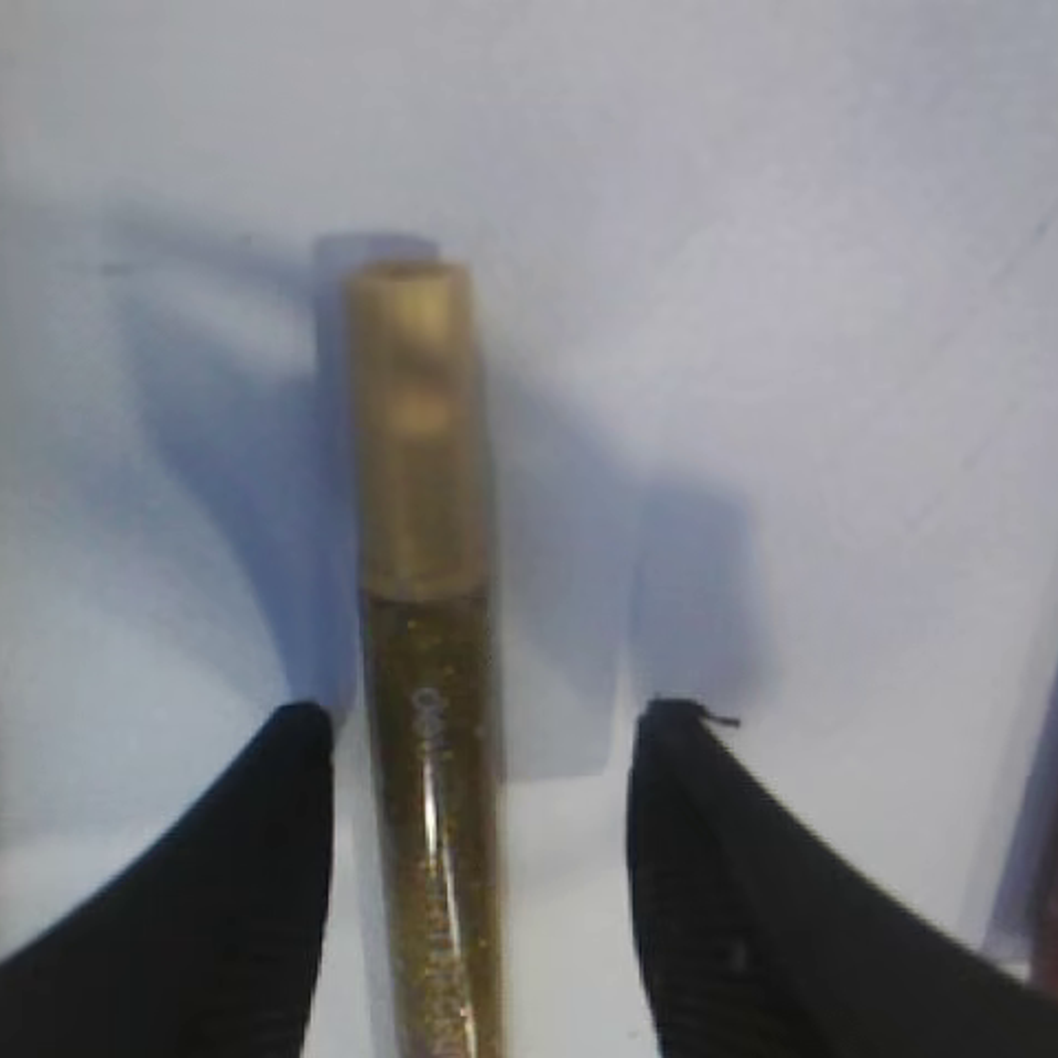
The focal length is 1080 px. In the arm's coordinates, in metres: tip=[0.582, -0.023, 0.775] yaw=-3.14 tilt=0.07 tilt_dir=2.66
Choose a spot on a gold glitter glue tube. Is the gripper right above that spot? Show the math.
Gold glitter glue tube: at (422, 662)
Spot straight below the gripper: (481, 779)
Gap right in the image ≈ -0.007 m
Gap up in the image ≈ 0.018 m
Image right, in the arm's axes = (cos(yaw), sin(yaw)) = (cos(-3.14), sin(-3.14)) = (-1.000, -0.002)
Image up, in the arm's axes = (-sin(yaw), cos(yaw)) = (0.002, -1.000)
Move = gap right × image right + gap up × image up = -0.007 × (-1.000, -0.002) + 0.018 × (0.002, -1.000) = (0.007, -0.018) m
Goal = tip + move = (0.582, -0.023) + (0.007, -0.018) = (0.589, -0.041) m
Length of the move = √(0.007² + (-0.018)²) = 0.019 m
Lined up (within 0.02 m)? 0.019 < 0.02, so yes
